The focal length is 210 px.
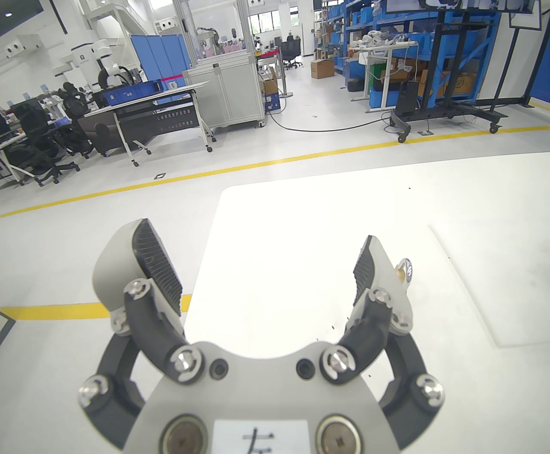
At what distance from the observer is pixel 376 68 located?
8.907 ft

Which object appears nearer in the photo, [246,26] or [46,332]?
[46,332]

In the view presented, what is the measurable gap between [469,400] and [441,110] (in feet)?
9.482

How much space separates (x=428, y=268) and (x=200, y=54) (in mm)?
3440

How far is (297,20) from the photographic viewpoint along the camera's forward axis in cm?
576.9

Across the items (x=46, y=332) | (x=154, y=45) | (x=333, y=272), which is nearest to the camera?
(x=333, y=272)

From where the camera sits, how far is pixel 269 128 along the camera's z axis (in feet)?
9.642

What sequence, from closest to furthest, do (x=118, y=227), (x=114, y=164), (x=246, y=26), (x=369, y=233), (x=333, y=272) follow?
(x=333, y=272)
(x=369, y=233)
(x=118, y=227)
(x=246, y=26)
(x=114, y=164)

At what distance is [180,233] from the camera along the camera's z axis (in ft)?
5.284

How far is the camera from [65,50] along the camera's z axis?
3.702 metres

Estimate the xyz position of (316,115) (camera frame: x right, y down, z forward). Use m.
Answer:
(0.730, -1.643, 3.002)

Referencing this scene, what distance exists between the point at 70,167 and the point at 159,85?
2.133 metres

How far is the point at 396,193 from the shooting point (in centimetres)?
40.7

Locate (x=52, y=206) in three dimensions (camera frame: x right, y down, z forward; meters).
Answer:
(-2.620, -0.248, 2.340)

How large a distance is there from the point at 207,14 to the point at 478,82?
3397 millimetres

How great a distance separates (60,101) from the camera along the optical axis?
3079 mm

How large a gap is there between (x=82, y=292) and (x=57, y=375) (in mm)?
525

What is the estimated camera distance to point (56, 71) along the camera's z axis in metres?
3.193

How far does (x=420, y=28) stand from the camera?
2.207m

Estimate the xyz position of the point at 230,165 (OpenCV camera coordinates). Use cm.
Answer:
(-41.1, -69.3, 230.6)

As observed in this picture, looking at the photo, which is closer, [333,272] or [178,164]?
[333,272]

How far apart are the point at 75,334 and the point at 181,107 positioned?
2611 mm

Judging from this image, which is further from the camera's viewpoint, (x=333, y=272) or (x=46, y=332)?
(x=46, y=332)
